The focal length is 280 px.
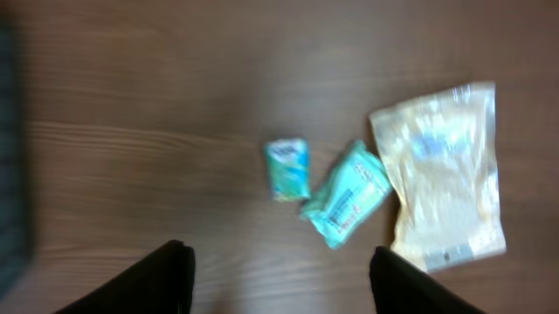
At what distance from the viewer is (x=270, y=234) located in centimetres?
38.5

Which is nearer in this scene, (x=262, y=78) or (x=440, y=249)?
(x=262, y=78)

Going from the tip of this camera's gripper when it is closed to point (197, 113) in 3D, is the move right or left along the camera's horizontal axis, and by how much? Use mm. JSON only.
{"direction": "left", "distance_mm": 103}

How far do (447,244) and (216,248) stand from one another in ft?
1.017

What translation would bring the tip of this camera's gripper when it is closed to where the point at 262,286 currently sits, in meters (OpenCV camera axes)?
(-0.025, 0.147, 0.302)

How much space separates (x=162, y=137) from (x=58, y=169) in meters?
0.138

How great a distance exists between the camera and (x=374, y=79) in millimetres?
358

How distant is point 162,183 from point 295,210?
178mm

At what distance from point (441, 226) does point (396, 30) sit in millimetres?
254

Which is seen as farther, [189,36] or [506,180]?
[506,180]

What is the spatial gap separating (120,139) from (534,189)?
563mm

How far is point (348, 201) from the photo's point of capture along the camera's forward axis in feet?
1.173

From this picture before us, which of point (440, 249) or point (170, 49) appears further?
point (440, 249)

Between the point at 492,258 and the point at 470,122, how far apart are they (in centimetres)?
21.5

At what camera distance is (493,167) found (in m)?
0.349

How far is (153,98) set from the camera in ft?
1.141

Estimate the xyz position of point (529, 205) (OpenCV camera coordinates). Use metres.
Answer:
(0.352, 0.068, 0.398)

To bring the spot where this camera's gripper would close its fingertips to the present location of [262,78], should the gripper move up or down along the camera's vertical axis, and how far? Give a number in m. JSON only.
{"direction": "up", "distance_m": 0.131}

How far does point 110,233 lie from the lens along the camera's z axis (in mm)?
373

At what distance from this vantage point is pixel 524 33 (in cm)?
35.8

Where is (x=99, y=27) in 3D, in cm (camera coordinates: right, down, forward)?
(-21.5, -15.4, 33.1)

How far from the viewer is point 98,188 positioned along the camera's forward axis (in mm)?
363

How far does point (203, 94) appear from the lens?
1.149ft

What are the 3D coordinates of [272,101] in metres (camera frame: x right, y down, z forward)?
(-0.010, -0.070, 0.356)

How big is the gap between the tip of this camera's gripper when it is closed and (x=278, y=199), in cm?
26.0
